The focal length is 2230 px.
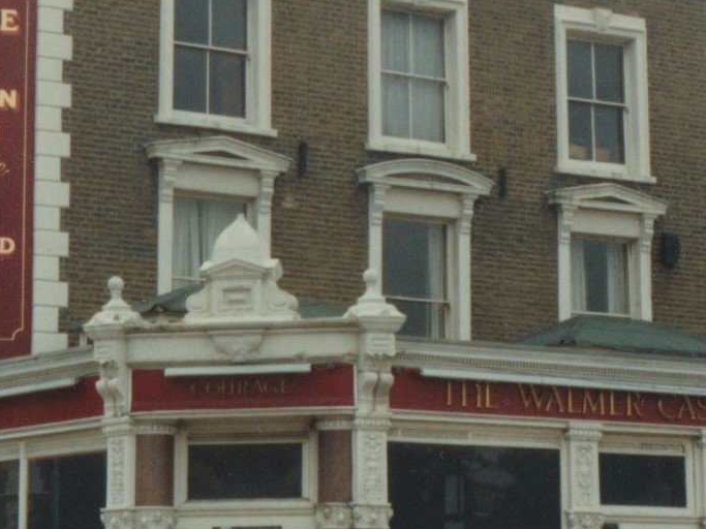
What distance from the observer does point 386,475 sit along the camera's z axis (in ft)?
85.6

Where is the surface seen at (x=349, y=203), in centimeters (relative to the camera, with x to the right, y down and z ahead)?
(-4, -89, 3221)

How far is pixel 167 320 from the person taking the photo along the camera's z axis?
2669 centimetres

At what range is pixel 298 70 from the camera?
32137 mm

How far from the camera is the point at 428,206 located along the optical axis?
3273 cm

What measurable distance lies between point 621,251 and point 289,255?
6.06 metres

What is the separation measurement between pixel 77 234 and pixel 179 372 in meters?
4.58

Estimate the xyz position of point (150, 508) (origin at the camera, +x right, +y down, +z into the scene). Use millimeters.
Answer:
(-2343, 2825, 25831)

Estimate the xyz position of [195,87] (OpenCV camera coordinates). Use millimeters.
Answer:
(-2224, -2509, 31464)

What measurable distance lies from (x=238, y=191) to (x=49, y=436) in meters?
5.34

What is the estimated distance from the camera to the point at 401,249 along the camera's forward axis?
3268cm

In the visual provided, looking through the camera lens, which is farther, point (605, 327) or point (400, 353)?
point (605, 327)

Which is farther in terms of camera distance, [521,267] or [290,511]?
[521,267]

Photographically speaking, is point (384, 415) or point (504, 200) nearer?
point (384, 415)

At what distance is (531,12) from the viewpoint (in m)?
34.3

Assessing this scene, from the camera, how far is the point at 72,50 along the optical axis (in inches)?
1187

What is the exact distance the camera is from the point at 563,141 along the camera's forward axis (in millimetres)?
34238

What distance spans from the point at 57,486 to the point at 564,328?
8.53 m

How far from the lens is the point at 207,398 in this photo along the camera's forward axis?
26.0m

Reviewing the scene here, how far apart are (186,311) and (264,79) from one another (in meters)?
5.39

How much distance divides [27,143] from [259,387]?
5.85 meters
